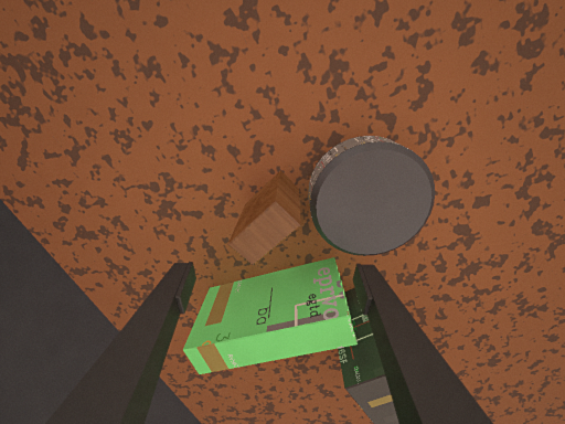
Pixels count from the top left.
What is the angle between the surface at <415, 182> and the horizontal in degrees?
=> 0 degrees
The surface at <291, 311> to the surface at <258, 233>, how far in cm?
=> 8 cm
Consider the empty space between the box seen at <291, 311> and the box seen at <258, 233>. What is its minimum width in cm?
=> 5 cm
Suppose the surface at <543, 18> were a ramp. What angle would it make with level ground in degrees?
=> 0 degrees
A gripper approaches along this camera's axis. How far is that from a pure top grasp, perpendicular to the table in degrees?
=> 24 degrees
